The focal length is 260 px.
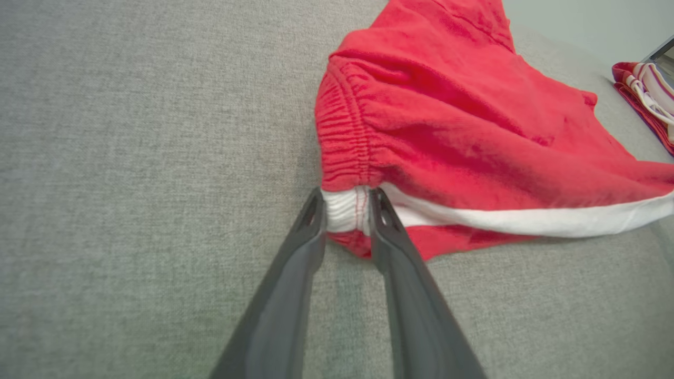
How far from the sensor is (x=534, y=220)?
131mm

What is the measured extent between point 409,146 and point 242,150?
0.08 metres

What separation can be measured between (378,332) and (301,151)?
89 millimetres

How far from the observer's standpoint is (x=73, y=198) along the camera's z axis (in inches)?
3.66

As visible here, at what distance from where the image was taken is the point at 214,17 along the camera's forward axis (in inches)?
6.55

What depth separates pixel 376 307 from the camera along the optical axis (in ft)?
0.36

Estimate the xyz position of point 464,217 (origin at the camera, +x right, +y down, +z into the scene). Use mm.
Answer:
(58, 17, 116)

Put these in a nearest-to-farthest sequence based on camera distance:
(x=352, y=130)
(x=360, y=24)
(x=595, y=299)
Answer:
1. (x=352, y=130)
2. (x=595, y=299)
3. (x=360, y=24)

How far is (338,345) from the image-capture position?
9.9cm

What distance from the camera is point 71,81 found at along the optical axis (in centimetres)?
11.5

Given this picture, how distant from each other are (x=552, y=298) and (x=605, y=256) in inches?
2.70

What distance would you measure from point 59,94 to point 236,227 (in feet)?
0.34

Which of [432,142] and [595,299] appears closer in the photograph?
[432,142]

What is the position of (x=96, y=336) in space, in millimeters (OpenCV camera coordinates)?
(-78, 51, 79)

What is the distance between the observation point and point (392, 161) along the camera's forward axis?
0.322 ft

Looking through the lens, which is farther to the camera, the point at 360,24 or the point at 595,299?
the point at 360,24

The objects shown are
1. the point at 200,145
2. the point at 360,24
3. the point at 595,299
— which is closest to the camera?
the point at 200,145

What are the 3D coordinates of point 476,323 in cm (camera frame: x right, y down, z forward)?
(6.6, 6.8, 11.8)

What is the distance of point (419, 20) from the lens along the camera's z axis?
0.446 feet

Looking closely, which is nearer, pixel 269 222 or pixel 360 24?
pixel 269 222

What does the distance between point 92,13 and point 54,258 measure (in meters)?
0.14

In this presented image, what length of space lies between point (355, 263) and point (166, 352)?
0.07 meters

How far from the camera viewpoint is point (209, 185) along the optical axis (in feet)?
0.36
